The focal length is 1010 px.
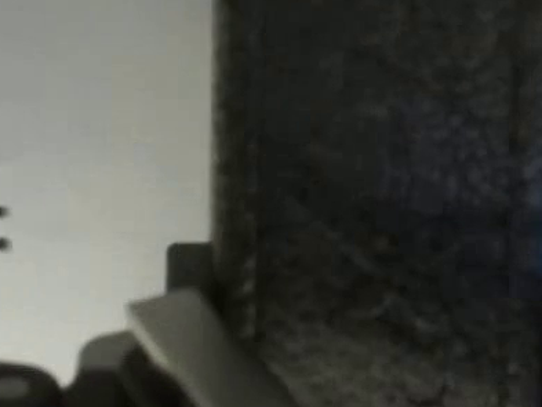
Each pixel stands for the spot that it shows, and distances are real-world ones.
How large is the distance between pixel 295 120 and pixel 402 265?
2.6 cm

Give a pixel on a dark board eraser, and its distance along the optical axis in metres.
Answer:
[385,58], 0.141 metres

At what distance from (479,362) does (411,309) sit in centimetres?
1.3

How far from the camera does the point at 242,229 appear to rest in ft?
0.476

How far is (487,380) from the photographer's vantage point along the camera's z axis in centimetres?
15.2

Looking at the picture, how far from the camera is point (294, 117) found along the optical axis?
0.465ft

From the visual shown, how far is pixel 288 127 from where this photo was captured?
0.466 feet

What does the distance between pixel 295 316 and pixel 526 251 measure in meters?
0.034

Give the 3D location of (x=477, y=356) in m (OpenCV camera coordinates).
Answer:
(0.030, 0.022, 0.151)

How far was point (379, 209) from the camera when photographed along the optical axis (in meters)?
0.145

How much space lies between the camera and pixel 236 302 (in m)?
0.146

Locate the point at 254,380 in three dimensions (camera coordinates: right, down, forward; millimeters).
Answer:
(-2, 19, 112)

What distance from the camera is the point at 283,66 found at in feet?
0.461

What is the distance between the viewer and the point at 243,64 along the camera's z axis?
0.458 feet
